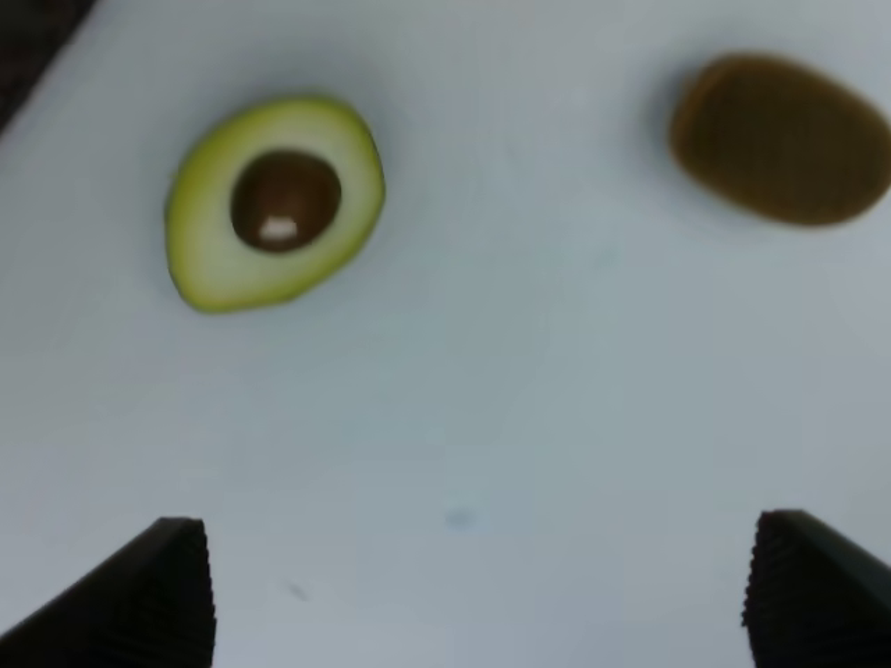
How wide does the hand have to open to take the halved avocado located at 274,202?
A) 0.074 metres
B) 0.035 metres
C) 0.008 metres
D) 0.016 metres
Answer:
A) 0.074 metres
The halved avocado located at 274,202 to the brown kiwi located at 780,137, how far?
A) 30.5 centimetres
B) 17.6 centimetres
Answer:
B) 17.6 centimetres
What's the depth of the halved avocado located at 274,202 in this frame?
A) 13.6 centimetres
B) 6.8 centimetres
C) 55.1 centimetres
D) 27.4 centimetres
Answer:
D) 27.4 centimetres
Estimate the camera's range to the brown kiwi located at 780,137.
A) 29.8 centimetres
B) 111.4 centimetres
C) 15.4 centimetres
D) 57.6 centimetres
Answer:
A) 29.8 centimetres
